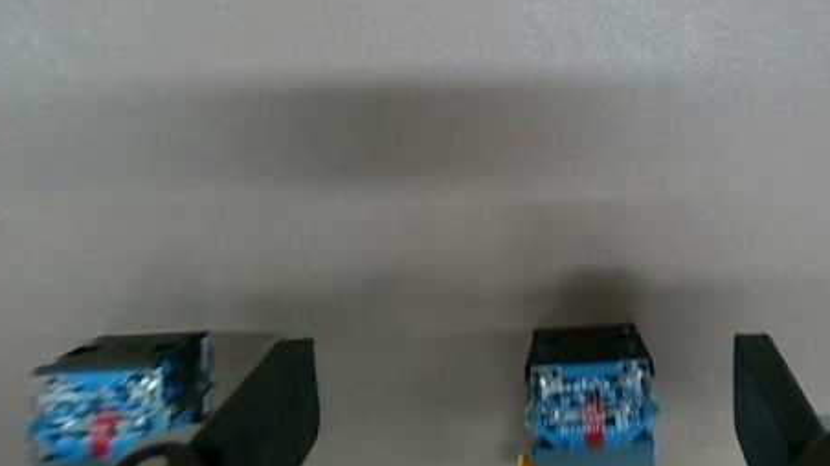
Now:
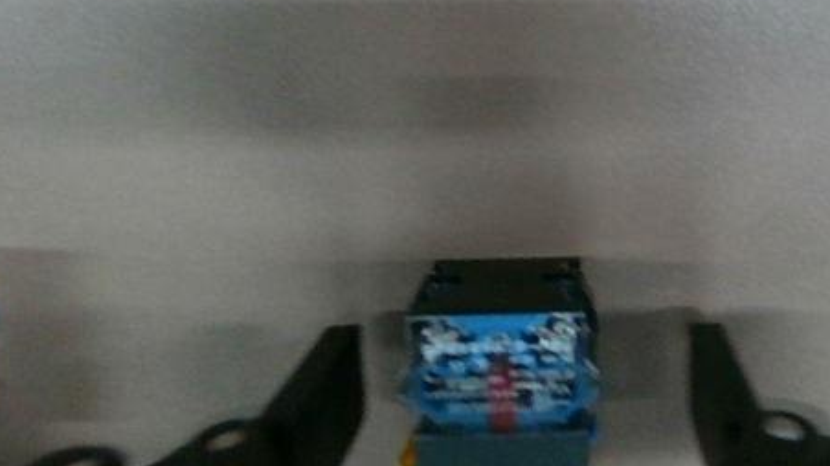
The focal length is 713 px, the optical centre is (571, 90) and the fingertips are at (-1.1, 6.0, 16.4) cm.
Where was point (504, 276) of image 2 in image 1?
[587, 337]
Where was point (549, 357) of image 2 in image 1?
[625, 391]
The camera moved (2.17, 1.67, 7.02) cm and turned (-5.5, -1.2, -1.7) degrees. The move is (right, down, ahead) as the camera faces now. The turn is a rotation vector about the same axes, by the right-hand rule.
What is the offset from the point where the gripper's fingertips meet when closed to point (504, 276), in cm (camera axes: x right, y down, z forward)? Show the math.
Same point in image 1: (587, 337)
Lens distortion: small
Corrected for the turn = (587, 337) rotated by (5.5, 1.2, 1.7) degrees = (595, 263)
Shift in x = 595 − 504 = 91 px
Pixels from centre = 595 − 571 = 24 px
Depth = (focal length × move right − pixels from centre × move ahead) ÷ shift = (713 × 2.17 − 24 × 7.02) ÷ 91 = (1547.21 − 168.48) ÷ 91 = 1378.73 ÷ 91 = 15.2 cm
Right of the camera = (x − centre x) × depth ÷ focal length = (504 − 571) × 15.2 ÷ 713 = -1.4 cm
Down from the camera = (y − centre y) × depth ÷ focal length = (276 − 90) × 15.2 ÷ 713 = 4.0 cm
Offset = (right, down, depth) − fingertips = (-1.4, 4.0, 15.2) − (-1.1, 6.0, 16.4) = (-0.3, -2.0, -1.2) cm
Between the fingers? no
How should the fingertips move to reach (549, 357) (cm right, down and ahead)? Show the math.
Same point in image 1: (625, 391)
Lens distortion: small
Corrected for the turn = (625, 391) rotated by (5.5, 1.2, 1.7) degrees = (630, 315)
Shift in x = 630 − 549 = 81 px
Pixels from centre = 630 − 571 = 59 px
Depth = (focal length × move right − pixels from centre × move ahead) ÷ shift = (713 × 2.17 − 59 × 7.02) ÷ 81 = (1547.21 − 414.18) ÷ 81 = 1133.03 ÷ 81 = 14.0 cm
Right of the camera = (x − centre x) × depth ÷ focal length = (549 − 571) × 14.0 ÷ 713 = -0.4 cm
Down from the camera = (y − centre y) × depth ÷ focal length = (357 − 90) × 14.0 ÷ 713 = 5.2 cm
Offset = (right, down, depth) − fingertips = (-0.4, 5.2, 14.0) − (-1.1, 6.0, 16.4) = (0.7, -0.8, -2.4) cm
Between the fingers? yes
